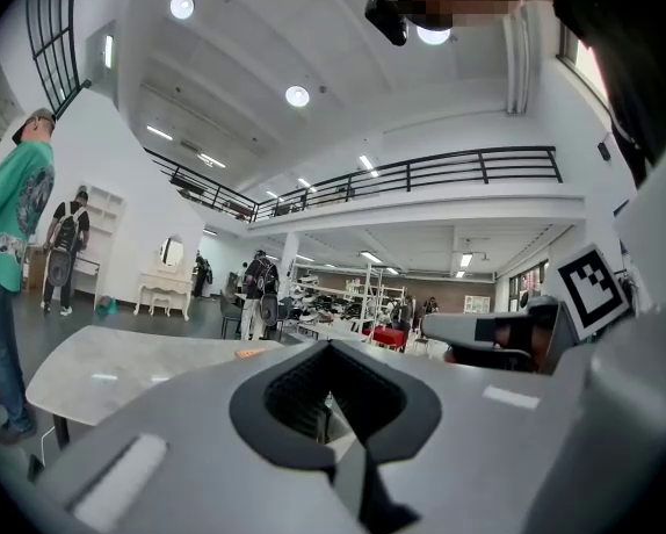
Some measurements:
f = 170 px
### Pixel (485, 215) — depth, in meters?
1.868 m

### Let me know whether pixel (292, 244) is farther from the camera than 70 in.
Yes

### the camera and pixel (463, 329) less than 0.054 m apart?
No

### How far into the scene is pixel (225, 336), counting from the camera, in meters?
2.575 m

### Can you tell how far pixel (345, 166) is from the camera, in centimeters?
506.8 cm

